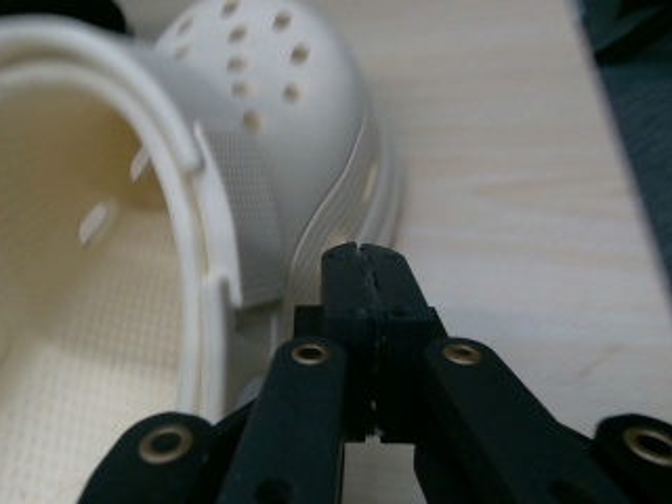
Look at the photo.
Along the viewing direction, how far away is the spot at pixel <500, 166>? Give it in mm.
I'd estimate 197 millimetres.
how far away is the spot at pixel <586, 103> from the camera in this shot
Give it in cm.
21.1 centimetres.
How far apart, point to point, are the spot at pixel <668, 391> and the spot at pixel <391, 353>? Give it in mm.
It comes to 108 millimetres.
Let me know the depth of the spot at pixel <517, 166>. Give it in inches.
Somewhere near 7.7 inches.
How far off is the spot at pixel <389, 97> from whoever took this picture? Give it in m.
Roughly 0.235 metres.
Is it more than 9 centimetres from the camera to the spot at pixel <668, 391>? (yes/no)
yes
